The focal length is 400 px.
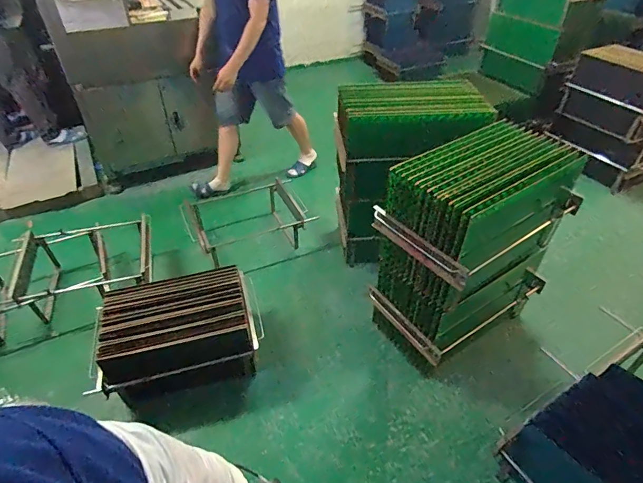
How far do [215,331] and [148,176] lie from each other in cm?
159.6

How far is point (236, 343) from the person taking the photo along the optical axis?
1490mm

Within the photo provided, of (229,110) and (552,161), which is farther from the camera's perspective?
(229,110)

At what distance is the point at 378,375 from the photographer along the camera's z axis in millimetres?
1659

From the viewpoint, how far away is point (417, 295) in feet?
4.876

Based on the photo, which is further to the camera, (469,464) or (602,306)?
(602,306)

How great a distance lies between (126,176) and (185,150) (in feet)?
1.352

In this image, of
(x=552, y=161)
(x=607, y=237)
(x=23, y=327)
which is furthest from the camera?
(x=607, y=237)

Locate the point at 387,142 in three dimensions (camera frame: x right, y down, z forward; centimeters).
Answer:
(26.7, -40.1, 163.2)

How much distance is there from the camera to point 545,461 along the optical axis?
1.328 meters

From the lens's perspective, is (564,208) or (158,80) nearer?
(564,208)

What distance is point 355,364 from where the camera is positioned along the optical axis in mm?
1718

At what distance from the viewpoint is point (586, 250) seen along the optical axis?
6.862ft

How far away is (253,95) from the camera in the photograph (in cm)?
248.0

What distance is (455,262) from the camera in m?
1.223

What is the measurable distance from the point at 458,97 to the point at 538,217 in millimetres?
629

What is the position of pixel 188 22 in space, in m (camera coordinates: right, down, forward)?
(-0.728, -1.195, 2.210)

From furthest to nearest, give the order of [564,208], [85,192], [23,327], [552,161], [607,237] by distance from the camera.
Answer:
1. [85,192]
2. [607,237]
3. [23,327]
4. [564,208]
5. [552,161]

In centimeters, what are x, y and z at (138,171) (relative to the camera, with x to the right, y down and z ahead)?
(-118.2, -45.5, 261.5)

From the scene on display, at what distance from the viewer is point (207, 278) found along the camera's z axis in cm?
163.1

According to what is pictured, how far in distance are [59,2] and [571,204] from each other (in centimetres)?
255.3

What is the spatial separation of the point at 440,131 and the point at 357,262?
784mm

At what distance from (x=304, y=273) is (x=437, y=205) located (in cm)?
105.0
